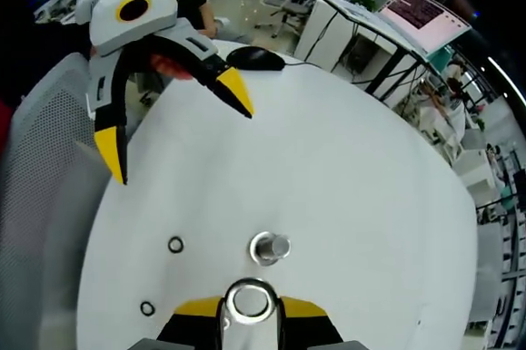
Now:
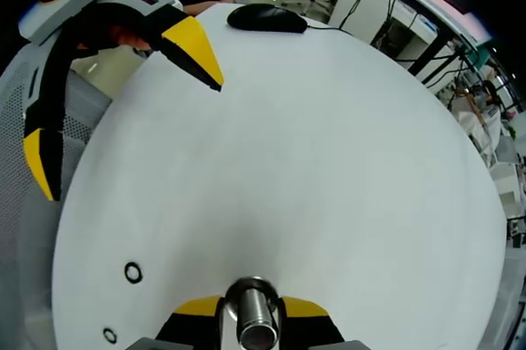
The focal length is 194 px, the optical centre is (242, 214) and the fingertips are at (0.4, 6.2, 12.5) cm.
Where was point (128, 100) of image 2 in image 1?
[159, 117]
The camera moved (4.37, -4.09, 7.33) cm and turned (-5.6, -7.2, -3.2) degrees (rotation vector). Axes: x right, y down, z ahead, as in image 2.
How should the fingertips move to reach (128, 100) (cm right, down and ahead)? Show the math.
Match in image 1: (159, 117)
Lens distortion: too large to triangulate
Estimated depth ≈ 15.5 cm
Right of the camera ≈ -12.4 cm
Down from the camera ≈ -12.4 cm
Offset = (right, down, depth) - fingertips = (-12.4, -12.4, 15.5) - (0.4, 6.2, 12.5) = (-12.8, -18.6, 3.0) cm
Between the fingers? no
